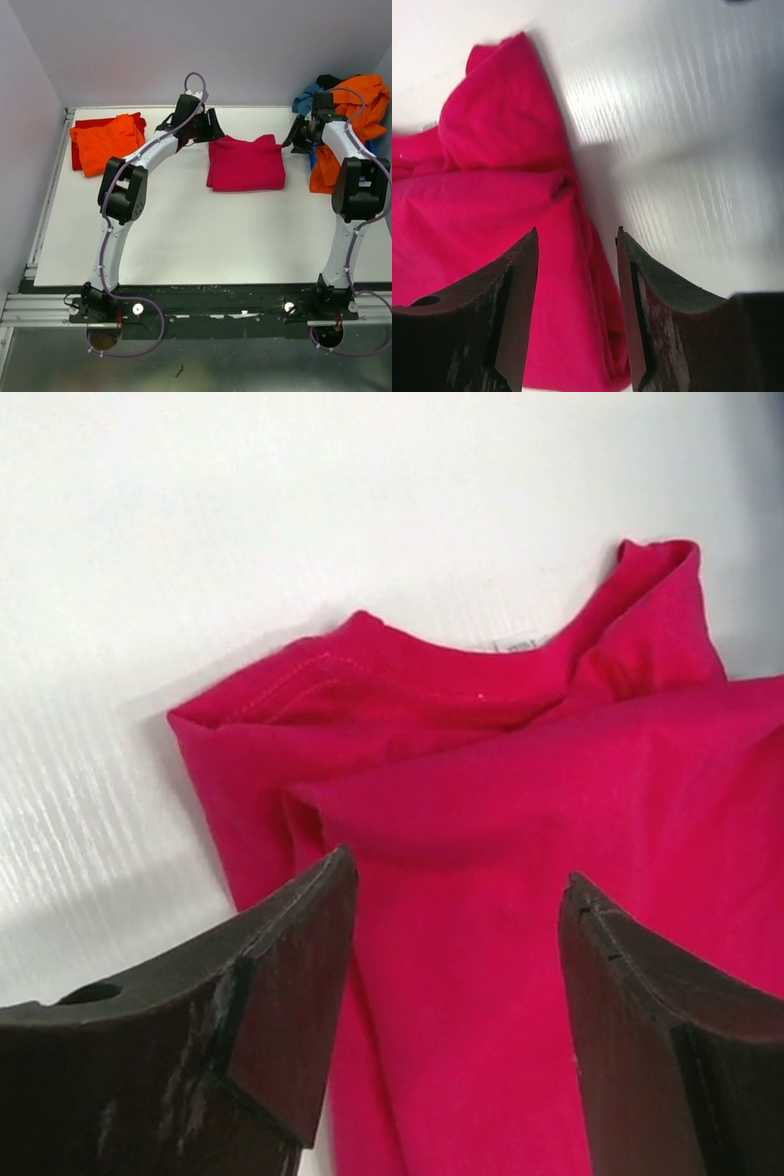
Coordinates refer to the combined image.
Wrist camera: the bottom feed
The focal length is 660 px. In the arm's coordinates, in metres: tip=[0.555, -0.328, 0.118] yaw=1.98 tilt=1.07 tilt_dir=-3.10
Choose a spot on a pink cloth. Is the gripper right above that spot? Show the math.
Pink cloth: at (606, 780)
Spot straight below the gripper: (315, 879)
Offset right in the picture: about 0.091 m
Offset up in the picture: about 0.034 m
Picture right, in the arm's axes = (cos(yaw), sin(yaw)) = (cos(1.98), sin(1.98)) = (-0.398, 0.917)
Picture up, in the arm's axes = (-sin(yaw), cos(yaw)) = (-0.917, -0.398)
Move = offset right * picture right + offset up * picture up = 0.091 * (-0.398, 0.917) + 0.034 * (-0.917, -0.398) = (-0.067, 0.070) m
New position = tip + move = (0.555, -0.328) + (-0.067, 0.070) = (0.488, -0.258) m
Length of the move = sqrt((-0.067)^2 + 0.070^2) = 0.097 m
Lined up (within 0.02 m)? 0.097 >= 0.02, so no
